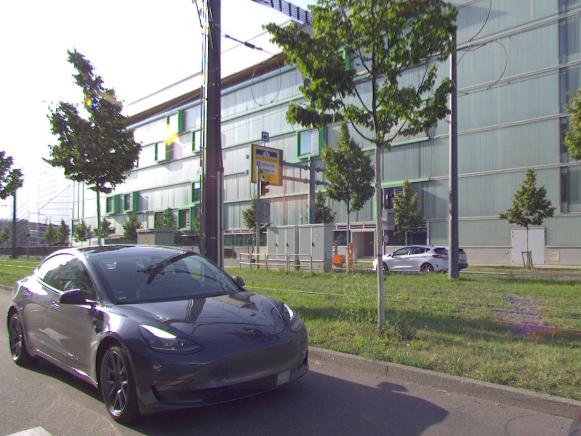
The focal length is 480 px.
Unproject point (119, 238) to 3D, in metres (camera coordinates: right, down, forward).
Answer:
(-25.02, 3.03, 74.73)

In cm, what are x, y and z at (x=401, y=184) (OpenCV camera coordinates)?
(1040, -306, 4443)

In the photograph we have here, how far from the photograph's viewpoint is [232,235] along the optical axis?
6477cm

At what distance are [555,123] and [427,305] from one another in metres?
30.3

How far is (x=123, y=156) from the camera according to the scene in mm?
14735

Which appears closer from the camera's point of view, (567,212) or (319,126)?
(319,126)

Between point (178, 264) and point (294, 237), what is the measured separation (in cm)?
1729

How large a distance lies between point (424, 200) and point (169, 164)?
1857 inches

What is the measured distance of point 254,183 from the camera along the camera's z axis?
30166 mm

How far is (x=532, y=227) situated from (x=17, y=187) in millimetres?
33155

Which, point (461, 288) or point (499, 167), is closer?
point (461, 288)

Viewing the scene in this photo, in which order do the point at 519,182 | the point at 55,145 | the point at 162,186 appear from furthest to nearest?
the point at 162,186 → the point at 519,182 → the point at 55,145

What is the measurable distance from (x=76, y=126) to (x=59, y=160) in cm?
101

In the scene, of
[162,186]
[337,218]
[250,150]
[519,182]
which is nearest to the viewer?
[250,150]

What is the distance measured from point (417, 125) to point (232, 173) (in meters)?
59.6

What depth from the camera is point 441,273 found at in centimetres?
1981

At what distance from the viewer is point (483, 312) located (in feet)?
30.6

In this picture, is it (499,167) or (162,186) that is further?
(162,186)

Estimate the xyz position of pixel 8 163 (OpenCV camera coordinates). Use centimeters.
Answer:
(-1284, -238, 2390)

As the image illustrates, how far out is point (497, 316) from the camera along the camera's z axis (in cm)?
887

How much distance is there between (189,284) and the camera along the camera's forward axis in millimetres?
6176

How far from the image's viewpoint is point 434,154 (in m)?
42.3

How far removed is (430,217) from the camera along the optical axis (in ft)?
138
